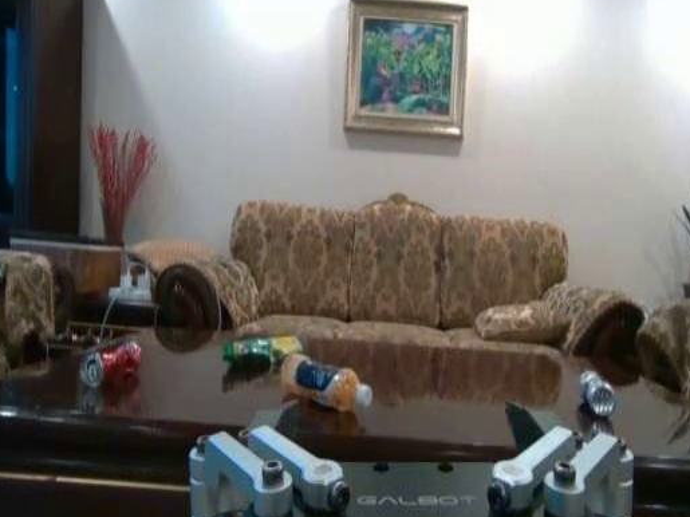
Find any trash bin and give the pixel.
I'd need a view that shows the trash bin, and this one doesn't.
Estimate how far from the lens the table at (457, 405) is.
0.96 m
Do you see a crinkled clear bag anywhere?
nope
